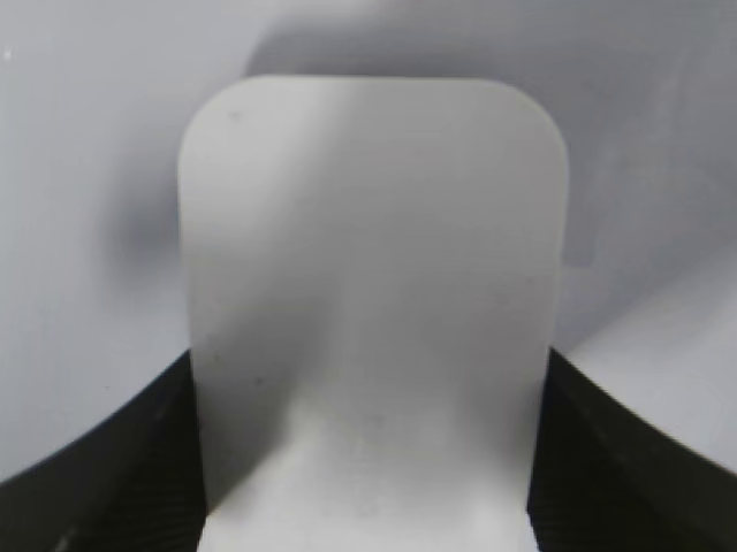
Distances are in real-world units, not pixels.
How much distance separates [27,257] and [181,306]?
42mm

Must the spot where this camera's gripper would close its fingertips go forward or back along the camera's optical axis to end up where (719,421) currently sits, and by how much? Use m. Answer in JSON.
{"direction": "forward", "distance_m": 0.026}

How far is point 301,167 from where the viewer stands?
0.09 metres

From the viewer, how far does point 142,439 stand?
7.9cm

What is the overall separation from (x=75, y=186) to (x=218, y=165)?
0.236 feet

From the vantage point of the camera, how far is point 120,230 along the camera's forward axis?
0.14 m

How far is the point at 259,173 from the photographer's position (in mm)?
89

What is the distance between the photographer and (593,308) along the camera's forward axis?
0.14 m

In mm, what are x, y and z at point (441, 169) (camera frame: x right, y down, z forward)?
(11, -13, 89)

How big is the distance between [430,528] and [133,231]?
0.10 metres

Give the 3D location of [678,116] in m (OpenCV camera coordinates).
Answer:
(0.066, -0.030, 0.122)

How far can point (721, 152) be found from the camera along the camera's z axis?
0.12m

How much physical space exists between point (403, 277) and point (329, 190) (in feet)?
0.06

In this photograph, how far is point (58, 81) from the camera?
13.2 cm

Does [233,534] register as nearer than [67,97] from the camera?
Yes

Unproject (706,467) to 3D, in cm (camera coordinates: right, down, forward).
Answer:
(4.3, 2.7, 7.3)

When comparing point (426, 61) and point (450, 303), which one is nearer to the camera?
point (450, 303)

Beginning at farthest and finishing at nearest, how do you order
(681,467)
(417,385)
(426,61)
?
(426,61) > (417,385) > (681,467)

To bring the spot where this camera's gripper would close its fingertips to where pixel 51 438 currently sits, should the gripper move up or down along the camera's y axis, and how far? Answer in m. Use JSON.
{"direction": "down", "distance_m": 0.030}

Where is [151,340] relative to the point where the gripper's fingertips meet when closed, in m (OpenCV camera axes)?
(-0.059, -0.002, 0.034)

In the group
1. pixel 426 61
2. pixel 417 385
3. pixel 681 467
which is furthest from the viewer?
pixel 426 61

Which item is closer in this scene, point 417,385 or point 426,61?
point 417,385

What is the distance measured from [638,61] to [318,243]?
81 mm

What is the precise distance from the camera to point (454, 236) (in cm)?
9.0

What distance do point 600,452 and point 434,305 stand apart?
0.03 metres

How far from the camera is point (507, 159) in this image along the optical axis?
89 millimetres

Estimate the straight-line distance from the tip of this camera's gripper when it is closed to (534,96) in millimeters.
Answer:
70
